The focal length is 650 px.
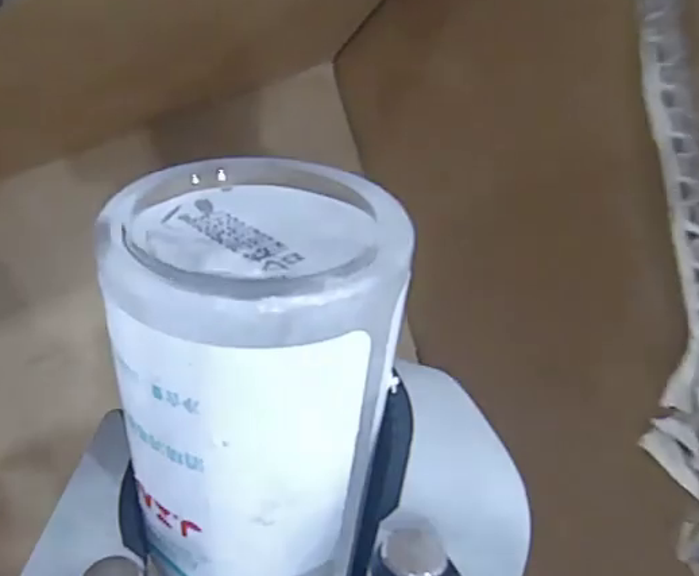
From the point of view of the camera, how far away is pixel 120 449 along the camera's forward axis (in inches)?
4.19

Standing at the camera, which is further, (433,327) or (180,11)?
(433,327)

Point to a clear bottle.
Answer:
[246,377]

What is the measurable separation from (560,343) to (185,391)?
12.6 centimetres

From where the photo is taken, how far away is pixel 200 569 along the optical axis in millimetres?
92

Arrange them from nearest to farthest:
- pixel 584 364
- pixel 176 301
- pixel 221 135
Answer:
1. pixel 176 301
2. pixel 584 364
3. pixel 221 135

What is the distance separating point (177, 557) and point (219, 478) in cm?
2.0

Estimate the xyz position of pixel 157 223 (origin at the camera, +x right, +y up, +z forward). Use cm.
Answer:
(-2.5, 0.8, 8.4)

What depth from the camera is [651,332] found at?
146 mm

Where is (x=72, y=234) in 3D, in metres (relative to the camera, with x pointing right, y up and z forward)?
(-0.105, 0.018, 0.238)

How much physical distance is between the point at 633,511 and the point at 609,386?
0.04 m

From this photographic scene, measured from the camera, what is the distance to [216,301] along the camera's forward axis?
2.83 inches

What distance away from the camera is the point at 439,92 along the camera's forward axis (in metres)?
0.19

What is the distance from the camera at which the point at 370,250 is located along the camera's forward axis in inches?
3.23

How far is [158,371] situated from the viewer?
78 mm

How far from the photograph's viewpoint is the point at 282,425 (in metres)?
0.08

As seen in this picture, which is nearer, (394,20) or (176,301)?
(176,301)

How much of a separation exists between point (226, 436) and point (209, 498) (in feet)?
0.04
